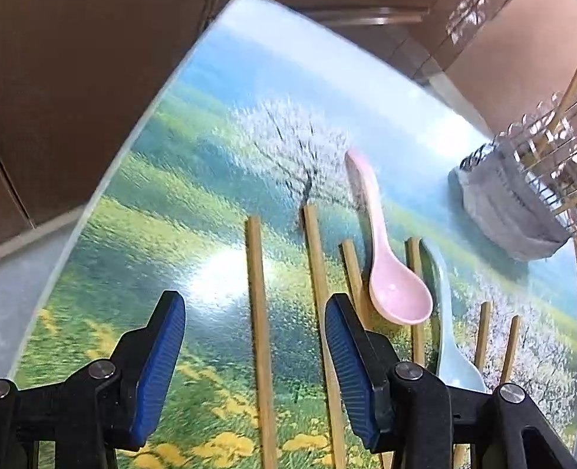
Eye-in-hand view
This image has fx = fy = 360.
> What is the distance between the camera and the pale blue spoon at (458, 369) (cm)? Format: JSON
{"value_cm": 24.5}
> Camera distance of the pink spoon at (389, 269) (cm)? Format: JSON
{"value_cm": 24.9}
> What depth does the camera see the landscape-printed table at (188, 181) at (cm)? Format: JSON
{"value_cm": 22.4}
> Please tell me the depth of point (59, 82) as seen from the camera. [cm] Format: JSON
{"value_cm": 28.3}
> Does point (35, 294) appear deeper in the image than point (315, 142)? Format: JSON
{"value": true}
